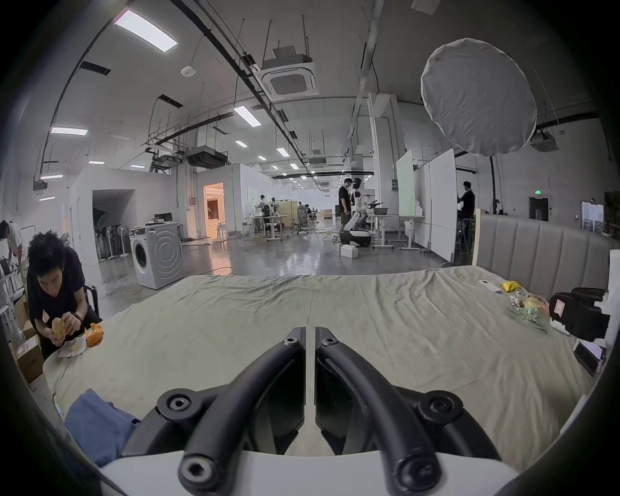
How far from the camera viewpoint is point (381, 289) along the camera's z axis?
0.79 m

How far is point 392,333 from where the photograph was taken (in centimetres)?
48.1

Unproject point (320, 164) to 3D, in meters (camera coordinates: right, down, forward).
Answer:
(0.431, -3.670, 7.441)

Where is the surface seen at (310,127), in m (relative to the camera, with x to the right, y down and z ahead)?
(0.010, -4.976, 6.471)

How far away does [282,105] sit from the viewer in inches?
209.40

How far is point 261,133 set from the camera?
636.0cm

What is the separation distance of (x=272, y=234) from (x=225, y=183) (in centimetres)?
329.6

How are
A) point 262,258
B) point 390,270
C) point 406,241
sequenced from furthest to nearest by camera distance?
point 406,241 → point 262,258 → point 390,270

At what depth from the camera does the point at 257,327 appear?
55.4 cm

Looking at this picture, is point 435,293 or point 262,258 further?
point 262,258

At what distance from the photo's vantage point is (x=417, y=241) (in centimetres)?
383.8

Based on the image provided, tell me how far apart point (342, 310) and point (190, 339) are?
0.54 metres

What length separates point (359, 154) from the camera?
6769mm

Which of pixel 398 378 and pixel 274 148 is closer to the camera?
pixel 398 378

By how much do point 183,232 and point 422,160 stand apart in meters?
9.71

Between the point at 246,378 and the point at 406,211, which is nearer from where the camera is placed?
the point at 246,378

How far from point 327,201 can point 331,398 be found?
297.51 inches

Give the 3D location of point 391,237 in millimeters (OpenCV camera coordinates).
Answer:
(2267, -308, 4835)

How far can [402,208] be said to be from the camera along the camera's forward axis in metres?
4.04

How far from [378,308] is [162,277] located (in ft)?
8.49

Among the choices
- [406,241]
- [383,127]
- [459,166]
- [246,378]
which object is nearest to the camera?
[246,378]

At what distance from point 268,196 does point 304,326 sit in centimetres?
771.0

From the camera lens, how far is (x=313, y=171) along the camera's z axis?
754.7cm
